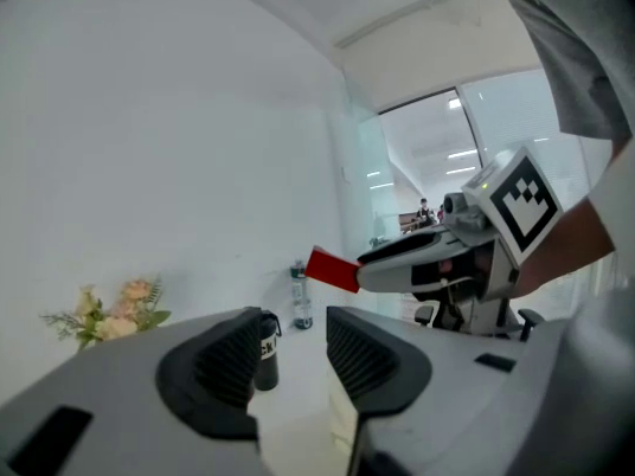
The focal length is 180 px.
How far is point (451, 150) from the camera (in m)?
3.11
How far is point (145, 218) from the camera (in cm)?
35.4
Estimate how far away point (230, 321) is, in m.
0.09
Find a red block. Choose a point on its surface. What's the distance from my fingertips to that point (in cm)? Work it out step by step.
Where the fingertips would meet: pixel (304, 303), depth ≈ 11.0 cm
Red block: pixel (329, 269), depth ≈ 17.5 cm
Ahead = object depth − fingertip depth = 17.5 − 11.0 = 6.5 cm
Right of the fingertips ≈ 3.0 cm
Down from the fingertips ≈ -0.5 cm
Straight-line distance = √(ahead² + right² + down²) = √(6.5² + 3.0² + (-0.5)²) = 7.2 cm
